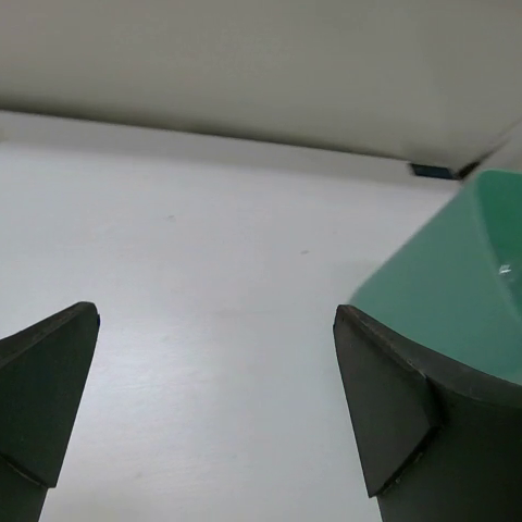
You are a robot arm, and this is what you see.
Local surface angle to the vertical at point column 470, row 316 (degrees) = 6
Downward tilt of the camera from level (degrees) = 54
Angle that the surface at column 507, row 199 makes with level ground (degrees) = 79
